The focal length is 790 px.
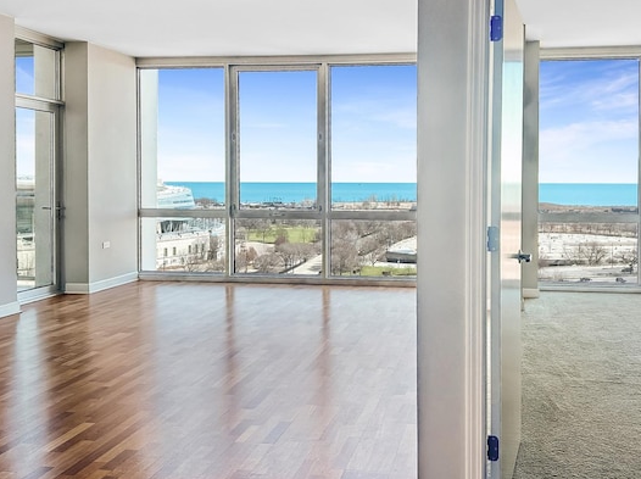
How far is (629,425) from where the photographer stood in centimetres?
384

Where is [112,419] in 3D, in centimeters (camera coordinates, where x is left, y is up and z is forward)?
(103, -89, 396)

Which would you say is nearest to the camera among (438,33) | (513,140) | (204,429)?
(438,33)

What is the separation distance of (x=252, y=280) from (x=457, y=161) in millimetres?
7018

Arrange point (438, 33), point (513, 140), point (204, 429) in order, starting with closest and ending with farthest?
point (438, 33)
point (513, 140)
point (204, 429)

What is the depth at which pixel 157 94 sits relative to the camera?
386 inches

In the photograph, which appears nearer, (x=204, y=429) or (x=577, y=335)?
(x=204, y=429)

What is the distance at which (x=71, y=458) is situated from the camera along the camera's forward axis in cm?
339

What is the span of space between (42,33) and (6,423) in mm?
5256

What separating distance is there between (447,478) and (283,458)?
0.94m

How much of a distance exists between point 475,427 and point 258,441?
4.25ft

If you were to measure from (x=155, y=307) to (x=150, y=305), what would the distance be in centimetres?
17

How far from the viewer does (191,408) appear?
13.6 feet

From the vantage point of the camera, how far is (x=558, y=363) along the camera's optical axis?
524 cm

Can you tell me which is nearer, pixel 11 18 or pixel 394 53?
pixel 11 18

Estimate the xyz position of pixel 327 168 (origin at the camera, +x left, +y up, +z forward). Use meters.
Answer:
(-0.08, 0.84, 9.40)

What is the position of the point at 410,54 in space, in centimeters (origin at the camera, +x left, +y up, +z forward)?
(-104, 215, 911)

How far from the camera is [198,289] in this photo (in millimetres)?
8832

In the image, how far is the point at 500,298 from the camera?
9.10ft

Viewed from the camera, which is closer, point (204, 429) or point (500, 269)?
point (500, 269)

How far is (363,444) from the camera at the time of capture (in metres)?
3.57

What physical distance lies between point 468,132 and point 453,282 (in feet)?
1.65

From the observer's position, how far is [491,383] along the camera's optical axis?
274cm
